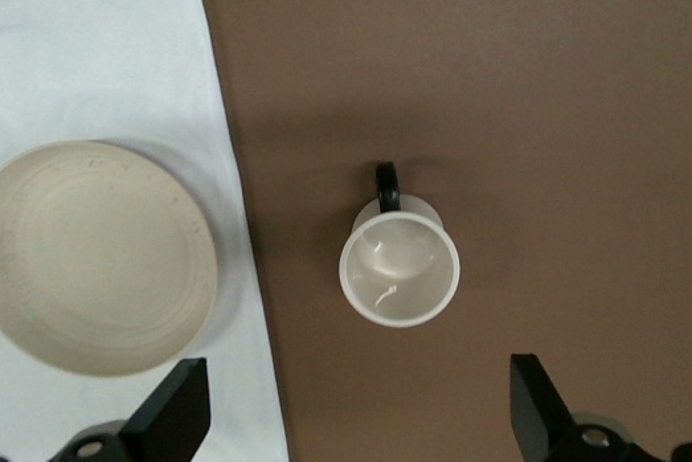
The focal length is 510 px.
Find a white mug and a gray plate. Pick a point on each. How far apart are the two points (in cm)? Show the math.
White mug: at (400, 269), depth ≈ 49.0 cm
Gray plate: at (90, 256), depth ≈ 48.8 cm
Difference in the image plane ≈ 29.7 cm
Depth difference = 49.0 - 48.8 = 0.2 cm
Distance = √(difference in the image plane² + depth difference²) = √(29.7² + 0.2²) = 29.7 cm
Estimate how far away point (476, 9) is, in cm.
45.0
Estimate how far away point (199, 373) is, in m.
0.143
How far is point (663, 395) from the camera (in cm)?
52.6
